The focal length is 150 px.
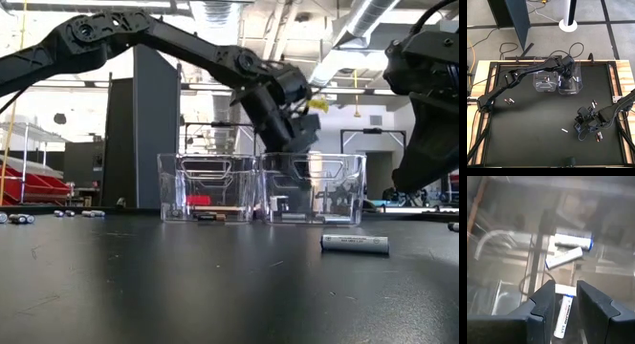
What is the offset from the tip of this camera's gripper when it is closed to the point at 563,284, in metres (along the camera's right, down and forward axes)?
(0.003, 0.008, 0.066)

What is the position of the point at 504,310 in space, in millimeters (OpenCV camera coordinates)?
(-53, 57, 172)

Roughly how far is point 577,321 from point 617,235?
0.370 ft

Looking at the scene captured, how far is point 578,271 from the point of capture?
0.178 metres

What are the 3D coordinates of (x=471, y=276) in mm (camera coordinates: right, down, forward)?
(-96, 20, 182)

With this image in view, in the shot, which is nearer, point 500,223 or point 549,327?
point 549,327

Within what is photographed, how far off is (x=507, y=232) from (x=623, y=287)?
0.512 ft

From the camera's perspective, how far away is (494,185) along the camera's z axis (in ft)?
0.685

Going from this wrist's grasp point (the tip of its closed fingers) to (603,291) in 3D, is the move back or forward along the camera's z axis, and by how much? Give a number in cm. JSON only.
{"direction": "forward", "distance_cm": 6.1}

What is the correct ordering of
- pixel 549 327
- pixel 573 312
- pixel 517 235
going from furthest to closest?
pixel 517 235
pixel 573 312
pixel 549 327

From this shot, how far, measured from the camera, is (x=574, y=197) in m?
0.201

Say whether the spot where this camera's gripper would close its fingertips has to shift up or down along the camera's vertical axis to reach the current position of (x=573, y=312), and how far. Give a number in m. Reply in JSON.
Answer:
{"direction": "down", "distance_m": 0.039}

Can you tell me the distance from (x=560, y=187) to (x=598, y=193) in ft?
0.172

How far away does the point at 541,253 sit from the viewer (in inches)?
7.28

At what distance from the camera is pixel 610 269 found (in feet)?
0.579

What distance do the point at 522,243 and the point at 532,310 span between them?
13.6 cm

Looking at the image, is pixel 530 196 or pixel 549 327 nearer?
pixel 549 327

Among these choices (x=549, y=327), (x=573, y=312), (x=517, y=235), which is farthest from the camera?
(x=517, y=235)

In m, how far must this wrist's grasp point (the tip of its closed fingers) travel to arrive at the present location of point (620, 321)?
0.058

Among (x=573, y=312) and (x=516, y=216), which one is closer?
(x=573, y=312)

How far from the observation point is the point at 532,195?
204 mm

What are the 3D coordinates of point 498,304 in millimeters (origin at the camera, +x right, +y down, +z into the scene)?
(-61, 51, 174)

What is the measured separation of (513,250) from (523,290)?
51 mm

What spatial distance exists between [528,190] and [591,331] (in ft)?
0.630

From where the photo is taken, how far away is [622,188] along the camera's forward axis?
0.661 feet

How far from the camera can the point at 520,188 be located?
0.208 meters

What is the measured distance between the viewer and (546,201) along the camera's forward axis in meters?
0.201
